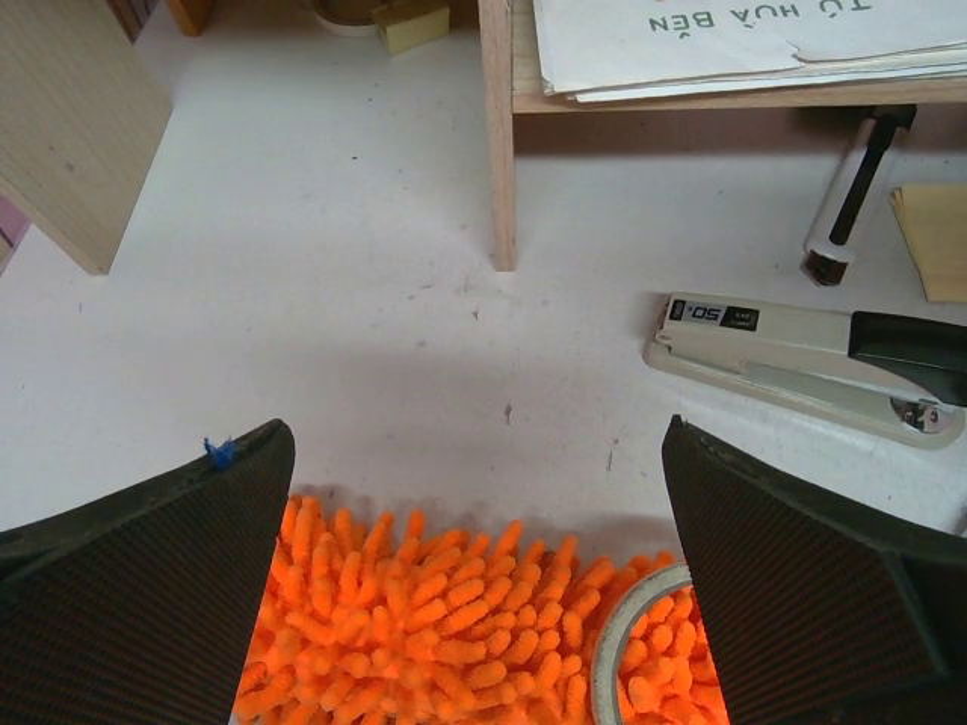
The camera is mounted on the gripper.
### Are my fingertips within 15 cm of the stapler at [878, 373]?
No

